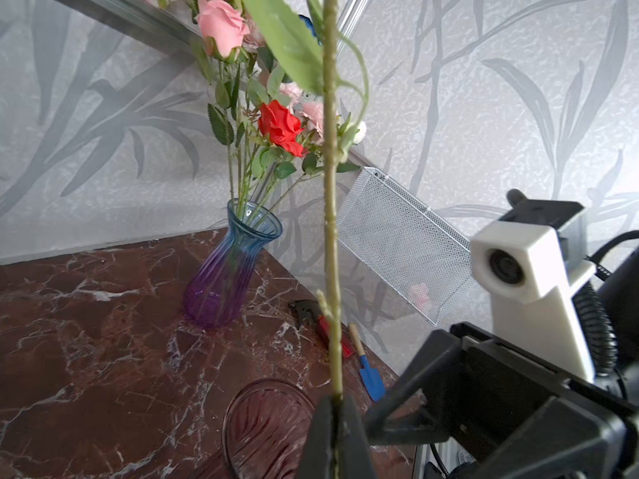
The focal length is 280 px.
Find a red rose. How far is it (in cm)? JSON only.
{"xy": [279, 124], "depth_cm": 42.0}
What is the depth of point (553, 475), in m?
0.11
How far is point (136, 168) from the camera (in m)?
0.53
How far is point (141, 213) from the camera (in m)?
0.59
